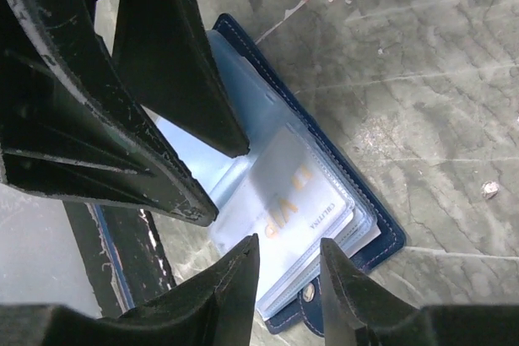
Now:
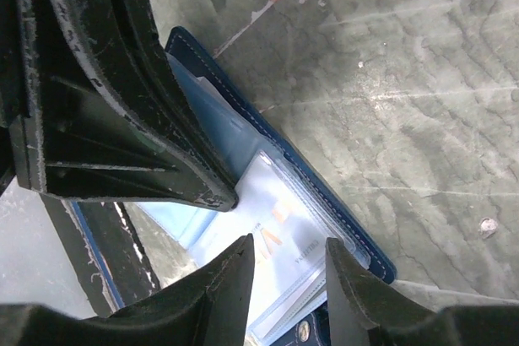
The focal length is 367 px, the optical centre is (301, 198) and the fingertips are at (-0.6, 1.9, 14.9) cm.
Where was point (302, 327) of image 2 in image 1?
[307, 289]
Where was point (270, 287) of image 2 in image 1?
[281, 259]
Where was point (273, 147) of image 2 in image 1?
[299, 121]
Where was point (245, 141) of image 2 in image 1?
[275, 113]
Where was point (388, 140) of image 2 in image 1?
[402, 116]
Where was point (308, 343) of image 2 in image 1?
[312, 303]
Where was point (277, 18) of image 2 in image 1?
[308, 14]
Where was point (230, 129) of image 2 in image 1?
[264, 101]
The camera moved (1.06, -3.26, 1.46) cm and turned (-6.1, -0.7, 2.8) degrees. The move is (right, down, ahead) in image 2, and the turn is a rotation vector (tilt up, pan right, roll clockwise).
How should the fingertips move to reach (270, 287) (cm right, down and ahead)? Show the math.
In image 1: (281, 259)
Lens distortion: small
With the camera's turn undone = (281, 259) rotated by (6.1, 0.7, -2.8) degrees = (288, 220)
Disparity in y = 220 - 287 = -67 px
Pixels from centre = 220 - 198 = 22 px
Depth = (focal length · move down - pixels from centre · move ahead) / disparity = (367 · (-3.26) - 22 · 1.46) / (-67) = (-1196.42 - 32.12) / (-67) = -1228.54 / (-67) = 18.3 cm
Right of the camera = (x - centre x) · depth / focal length = (270 - 301) · 18.3 / 367 = -1.5 cm
Down from the camera = (y - centre y) · depth / focal length = (287 - 198) · 18.3 / 367 = 4.4 cm
Offset = (right, down, depth) - fingertips = (-1.5, 4.4, 18.3) - (-0.6, 1.9, 14.9) = (-0.9, 2.5, 3.4) cm
Between the fingers? no
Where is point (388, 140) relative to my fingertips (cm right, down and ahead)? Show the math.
In image 1: (402, 116)
Lens distortion: small
With the camera's turn undone = (402, 116) rotated by (6.1, 0.7, -2.8) degrees = (405, 68)
Disparity in y = 68 - 140 = -72 px
Pixels from centre = 68 - 198 = -130 px
Depth = (focal length · move down - pixels from centre · move ahead) / disparity = (367 · (-3.26) - (-130) · 1.46) / (-72) = (-1196.42 - (-189.8)) / (-72) = -1006.62 / (-72) = 14.0 cm
Right of the camera = (x - centre x) · depth / focal length = (388 - 301) · 14.0 / 367 = 3.3 cm
Down from the camera = (y - centre y) · depth / focal length = (140 - 198) · 14.0 / 367 = -2.2 cm
Offset = (right, down, depth) - fingertips = (3.3, -2.2, 14.0) - (-0.6, 1.9, 14.9) = (3.9, -4.1, -0.9) cm
Between the fingers? no
